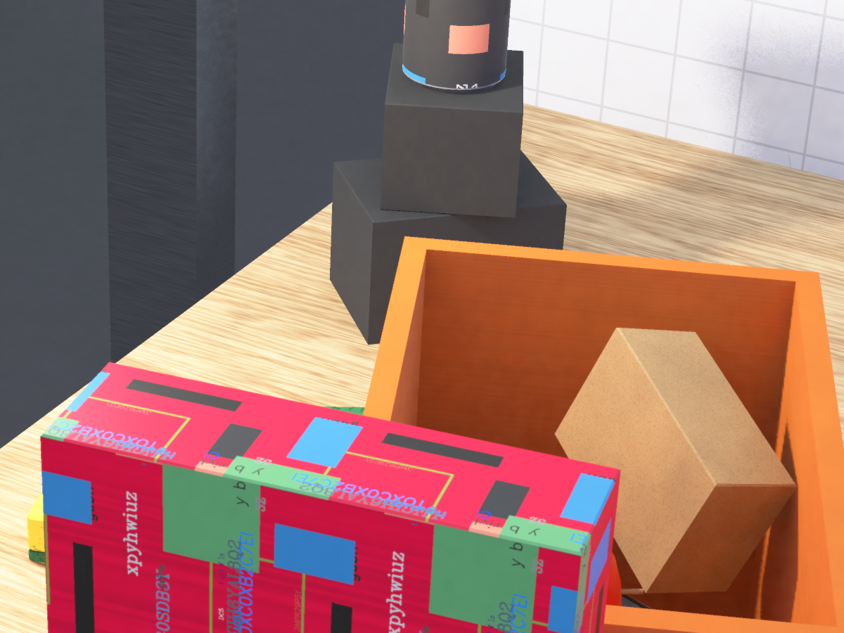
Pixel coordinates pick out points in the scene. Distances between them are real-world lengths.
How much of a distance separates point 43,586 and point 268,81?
2347 mm

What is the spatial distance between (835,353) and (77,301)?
1.526 m

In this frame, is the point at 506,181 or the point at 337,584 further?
the point at 506,181

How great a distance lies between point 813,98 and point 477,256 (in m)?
0.685

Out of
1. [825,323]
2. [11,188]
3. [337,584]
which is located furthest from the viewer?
[11,188]

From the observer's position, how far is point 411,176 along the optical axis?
137.6 centimetres

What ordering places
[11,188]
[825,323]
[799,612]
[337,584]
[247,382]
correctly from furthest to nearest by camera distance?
[11,188] > [247,382] > [825,323] > [799,612] > [337,584]

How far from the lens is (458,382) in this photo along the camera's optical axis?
1.084 metres

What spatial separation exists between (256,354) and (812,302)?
475 millimetres

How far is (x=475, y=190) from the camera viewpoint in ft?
4.525

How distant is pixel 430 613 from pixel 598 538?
0.060 meters

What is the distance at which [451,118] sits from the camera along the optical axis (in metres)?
1.356

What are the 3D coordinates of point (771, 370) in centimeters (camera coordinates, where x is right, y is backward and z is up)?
(17.0, -106.4, -2.6)

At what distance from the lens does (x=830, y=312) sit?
1488 millimetres

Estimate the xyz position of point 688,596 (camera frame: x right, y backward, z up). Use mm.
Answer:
(138, -1131, -145)

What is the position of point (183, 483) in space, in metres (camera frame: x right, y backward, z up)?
(-0.078, -0.716, -0.055)

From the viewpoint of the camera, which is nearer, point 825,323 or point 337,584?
point 337,584

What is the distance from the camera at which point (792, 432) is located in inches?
39.32

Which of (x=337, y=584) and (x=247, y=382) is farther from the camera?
(x=247, y=382)

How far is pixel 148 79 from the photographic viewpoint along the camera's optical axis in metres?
2.282

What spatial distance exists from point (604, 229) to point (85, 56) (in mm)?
2072

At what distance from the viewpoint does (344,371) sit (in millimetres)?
1384

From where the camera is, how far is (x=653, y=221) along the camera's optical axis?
160.0cm
